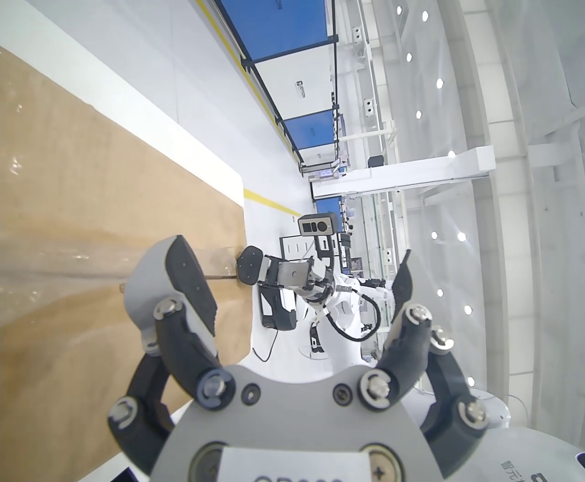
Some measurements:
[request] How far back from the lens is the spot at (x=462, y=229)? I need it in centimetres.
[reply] 632.7 cm
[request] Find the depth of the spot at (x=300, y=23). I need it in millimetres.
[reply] 2064 mm
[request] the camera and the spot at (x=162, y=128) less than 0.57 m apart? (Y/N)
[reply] Y
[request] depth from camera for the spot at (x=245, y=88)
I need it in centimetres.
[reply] 252.6 cm
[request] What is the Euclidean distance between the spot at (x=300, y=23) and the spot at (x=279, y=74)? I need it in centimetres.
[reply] 70.7 cm
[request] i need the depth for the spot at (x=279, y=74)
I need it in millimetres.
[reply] 2725 mm
